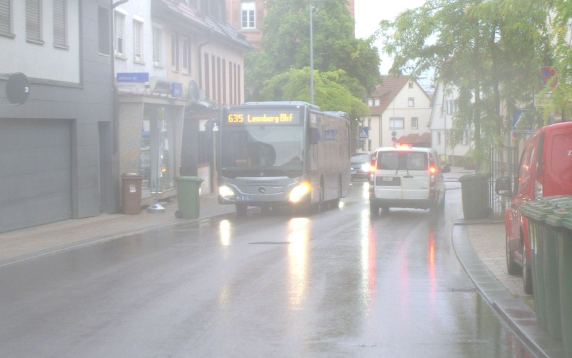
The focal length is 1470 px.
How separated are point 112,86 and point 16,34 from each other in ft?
28.3

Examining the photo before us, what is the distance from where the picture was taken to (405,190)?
3915cm

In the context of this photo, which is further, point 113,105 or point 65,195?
point 113,105

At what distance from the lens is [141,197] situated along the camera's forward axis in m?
38.8

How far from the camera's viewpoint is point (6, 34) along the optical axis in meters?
27.6

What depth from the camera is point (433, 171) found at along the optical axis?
128ft

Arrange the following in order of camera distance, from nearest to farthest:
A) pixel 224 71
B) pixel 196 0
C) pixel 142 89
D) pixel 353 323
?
pixel 353 323, pixel 142 89, pixel 196 0, pixel 224 71

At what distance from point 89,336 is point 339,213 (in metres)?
26.9

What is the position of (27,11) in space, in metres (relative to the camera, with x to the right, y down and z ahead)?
(-5.13, -3.29, 29.21)

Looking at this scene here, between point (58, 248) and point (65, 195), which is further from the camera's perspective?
point (65, 195)

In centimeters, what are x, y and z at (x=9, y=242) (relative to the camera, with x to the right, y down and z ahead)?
(-474, 108, 2524)

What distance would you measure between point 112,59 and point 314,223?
7.45 metres

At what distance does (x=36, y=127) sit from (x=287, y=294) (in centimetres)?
1450

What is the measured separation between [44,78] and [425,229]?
12834 millimetres

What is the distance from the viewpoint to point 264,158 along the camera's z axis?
39.6 meters

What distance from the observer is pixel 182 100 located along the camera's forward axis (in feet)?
146

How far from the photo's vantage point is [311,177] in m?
39.1

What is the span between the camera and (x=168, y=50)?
156 feet

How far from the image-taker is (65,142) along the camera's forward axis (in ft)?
106

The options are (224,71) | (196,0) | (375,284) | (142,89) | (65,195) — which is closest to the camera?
(65,195)

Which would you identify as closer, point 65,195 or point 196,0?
point 65,195

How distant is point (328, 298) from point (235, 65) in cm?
4845

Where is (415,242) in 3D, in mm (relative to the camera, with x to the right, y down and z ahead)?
(3456, 1694, 39215)
